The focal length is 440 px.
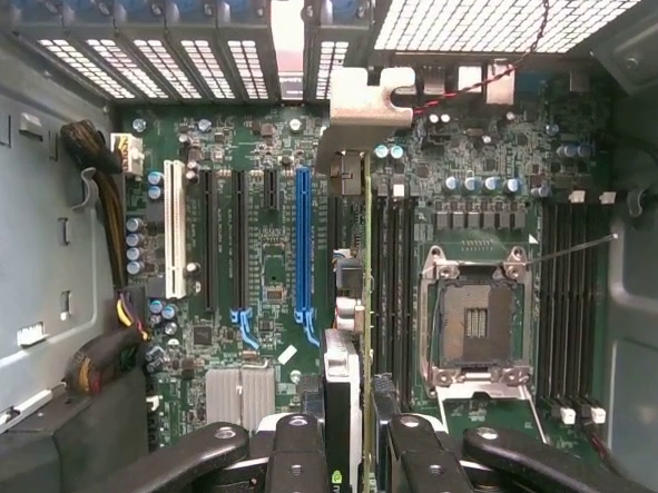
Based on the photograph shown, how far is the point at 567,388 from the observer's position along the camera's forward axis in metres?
0.297

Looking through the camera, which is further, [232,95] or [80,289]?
[232,95]

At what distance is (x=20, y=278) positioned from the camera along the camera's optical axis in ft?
0.615

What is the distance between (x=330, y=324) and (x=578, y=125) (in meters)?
0.213

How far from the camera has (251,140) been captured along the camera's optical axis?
284mm

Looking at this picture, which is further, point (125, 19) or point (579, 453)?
point (579, 453)

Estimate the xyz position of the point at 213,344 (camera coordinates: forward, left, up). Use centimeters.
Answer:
(28.6, 7.6, -6.5)

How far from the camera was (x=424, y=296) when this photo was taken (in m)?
0.292

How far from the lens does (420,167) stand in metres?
0.290

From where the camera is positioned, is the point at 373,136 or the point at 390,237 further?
the point at 390,237

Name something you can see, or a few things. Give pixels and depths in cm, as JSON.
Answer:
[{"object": "gpu", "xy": [343, 402], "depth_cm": 13.7}, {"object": "processor socket", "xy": [470, 317], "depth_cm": 29.4}, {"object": "motherboard", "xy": [265, 207], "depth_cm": 28.0}]

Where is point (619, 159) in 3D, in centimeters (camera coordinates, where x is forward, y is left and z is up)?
(29.3, -19.3, 5.7)

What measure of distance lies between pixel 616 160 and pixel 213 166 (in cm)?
26.8

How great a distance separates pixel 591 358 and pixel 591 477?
9.90 inches

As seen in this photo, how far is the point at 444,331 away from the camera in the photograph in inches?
11.51

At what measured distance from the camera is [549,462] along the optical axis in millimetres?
90

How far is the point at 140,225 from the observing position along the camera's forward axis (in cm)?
27.9
